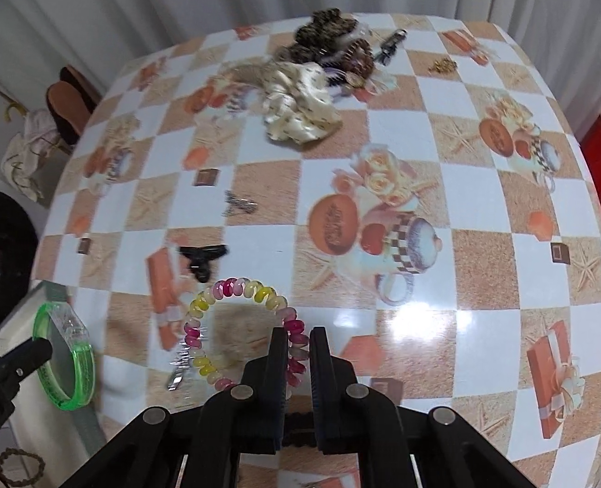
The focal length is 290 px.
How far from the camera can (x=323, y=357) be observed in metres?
0.090

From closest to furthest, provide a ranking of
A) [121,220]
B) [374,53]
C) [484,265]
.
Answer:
[484,265]
[121,220]
[374,53]

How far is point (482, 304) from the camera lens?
7.27 inches

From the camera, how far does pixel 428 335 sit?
0.185m

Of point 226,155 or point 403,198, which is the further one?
point 226,155

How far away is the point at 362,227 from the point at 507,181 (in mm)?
154

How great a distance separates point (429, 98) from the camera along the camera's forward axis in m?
0.259

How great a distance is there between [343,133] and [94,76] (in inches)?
31.57

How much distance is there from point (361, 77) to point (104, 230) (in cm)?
33.6

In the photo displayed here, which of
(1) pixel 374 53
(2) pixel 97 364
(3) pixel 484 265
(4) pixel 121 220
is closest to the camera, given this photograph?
(3) pixel 484 265

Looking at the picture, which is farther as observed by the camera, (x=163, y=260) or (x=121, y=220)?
(x=121, y=220)

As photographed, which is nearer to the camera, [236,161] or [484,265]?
[484,265]

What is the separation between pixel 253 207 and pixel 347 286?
0.105 meters

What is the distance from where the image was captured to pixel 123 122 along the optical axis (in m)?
0.336

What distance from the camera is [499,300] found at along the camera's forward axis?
0.599 ft

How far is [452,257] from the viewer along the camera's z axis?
201mm

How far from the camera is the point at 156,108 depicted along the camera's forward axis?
0.331 meters

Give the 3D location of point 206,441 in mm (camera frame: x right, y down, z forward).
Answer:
(-21, 43, 49)

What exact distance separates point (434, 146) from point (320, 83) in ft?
0.390

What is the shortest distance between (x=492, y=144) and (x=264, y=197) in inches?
9.25

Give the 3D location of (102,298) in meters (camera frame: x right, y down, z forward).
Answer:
(-0.208, 0.053, 0.242)

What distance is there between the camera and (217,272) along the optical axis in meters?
0.230

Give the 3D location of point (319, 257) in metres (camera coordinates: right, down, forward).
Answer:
(0.015, 0.010, 0.219)
